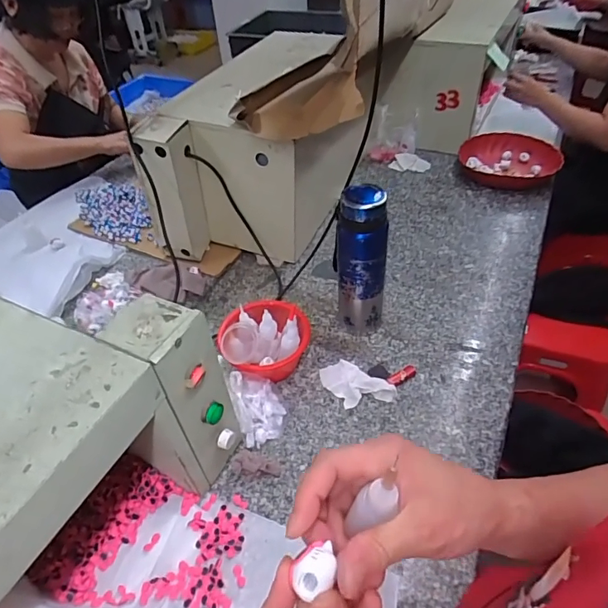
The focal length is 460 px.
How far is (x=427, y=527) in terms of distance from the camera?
23.6 cm

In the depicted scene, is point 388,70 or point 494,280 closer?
point 494,280

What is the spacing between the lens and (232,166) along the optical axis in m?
0.896

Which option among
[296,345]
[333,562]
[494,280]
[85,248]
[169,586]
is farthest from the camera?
[85,248]

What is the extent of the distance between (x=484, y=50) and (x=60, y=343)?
1.158 m

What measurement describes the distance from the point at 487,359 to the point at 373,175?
0.660 m

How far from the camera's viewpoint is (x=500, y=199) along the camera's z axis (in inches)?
44.94

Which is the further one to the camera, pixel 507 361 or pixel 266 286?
pixel 266 286

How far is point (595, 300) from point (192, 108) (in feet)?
3.330

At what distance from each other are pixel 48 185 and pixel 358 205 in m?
1.171

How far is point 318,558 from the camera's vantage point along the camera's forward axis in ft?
0.752

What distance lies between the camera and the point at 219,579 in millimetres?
576

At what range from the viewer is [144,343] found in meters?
0.480

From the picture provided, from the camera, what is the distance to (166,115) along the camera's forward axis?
0.874 m

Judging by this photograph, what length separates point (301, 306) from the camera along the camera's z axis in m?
0.922

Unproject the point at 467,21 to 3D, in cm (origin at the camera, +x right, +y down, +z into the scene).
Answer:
(38.1, -65.9, 107.5)

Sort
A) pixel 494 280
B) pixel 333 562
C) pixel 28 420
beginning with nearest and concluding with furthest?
pixel 333 562 → pixel 28 420 → pixel 494 280

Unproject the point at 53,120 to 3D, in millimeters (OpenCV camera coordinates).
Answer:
(-704, -515, 1296)

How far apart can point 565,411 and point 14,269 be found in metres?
1.226

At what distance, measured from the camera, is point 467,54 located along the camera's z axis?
1.139 metres

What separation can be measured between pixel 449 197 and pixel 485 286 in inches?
12.77

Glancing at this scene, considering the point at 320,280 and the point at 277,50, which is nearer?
the point at 320,280

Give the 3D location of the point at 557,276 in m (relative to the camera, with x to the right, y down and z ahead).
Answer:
(0.607, -0.067, 1.107)
